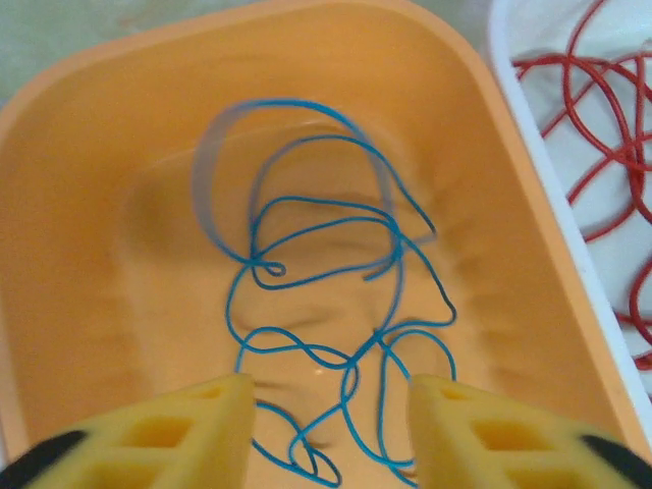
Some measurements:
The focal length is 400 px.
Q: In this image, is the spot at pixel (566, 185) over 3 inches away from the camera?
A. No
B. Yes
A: B
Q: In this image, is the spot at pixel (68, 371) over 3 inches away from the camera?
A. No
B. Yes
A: B
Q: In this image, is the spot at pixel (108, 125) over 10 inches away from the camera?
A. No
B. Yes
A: A
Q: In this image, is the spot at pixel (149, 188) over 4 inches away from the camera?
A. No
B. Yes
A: B
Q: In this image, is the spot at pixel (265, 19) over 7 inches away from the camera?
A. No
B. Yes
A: A
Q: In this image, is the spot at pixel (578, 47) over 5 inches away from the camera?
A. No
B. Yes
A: B
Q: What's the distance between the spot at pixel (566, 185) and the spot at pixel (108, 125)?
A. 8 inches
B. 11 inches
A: A
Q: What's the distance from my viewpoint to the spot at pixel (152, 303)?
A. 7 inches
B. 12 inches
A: A
